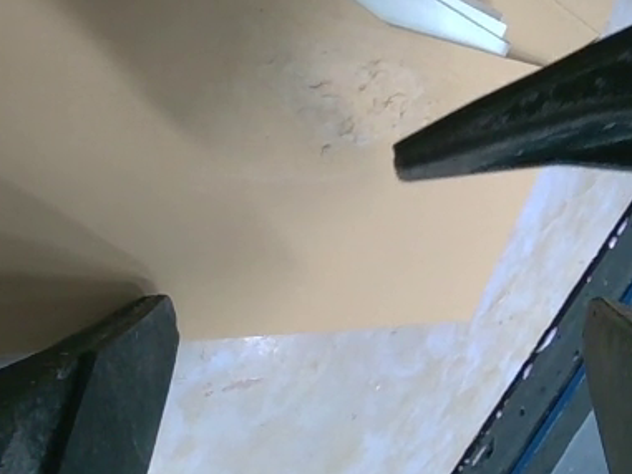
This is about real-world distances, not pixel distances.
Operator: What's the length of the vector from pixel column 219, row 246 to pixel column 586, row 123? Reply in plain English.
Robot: Measured in 3D, the distance from pixel column 219, row 246 to pixel column 586, row 123 is 0.090 metres.
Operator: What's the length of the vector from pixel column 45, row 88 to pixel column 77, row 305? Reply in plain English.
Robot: Measured in 3D, the distance from pixel column 45, row 88 to pixel column 77, row 305 is 0.044 metres.
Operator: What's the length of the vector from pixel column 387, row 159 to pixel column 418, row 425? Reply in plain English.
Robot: Measured in 3D, the distance from pixel column 387, row 159 to pixel column 418, row 425 is 0.128 metres.
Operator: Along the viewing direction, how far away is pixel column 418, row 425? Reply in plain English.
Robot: The distance between the lens and pixel column 418, row 425 is 0.274 metres.
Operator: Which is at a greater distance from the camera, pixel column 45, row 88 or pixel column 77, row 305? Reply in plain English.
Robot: Ranking pixel column 45, row 88 and pixel column 77, row 305 by depth, the farther comes out as pixel column 77, row 305.
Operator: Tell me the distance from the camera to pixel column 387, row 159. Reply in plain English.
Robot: Pixel column 387, row 159 has a depth from the camera of 0.189 metres.
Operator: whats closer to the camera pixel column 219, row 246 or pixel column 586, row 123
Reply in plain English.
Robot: Checking pixel column 219, row 246 against pixel column 586, row 123, the one with less depth is pixel column 586, row 123.
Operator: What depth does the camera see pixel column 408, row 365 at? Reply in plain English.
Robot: In camera coordinates, pixel column 408, row 365 has a depth of 0.248 metres.
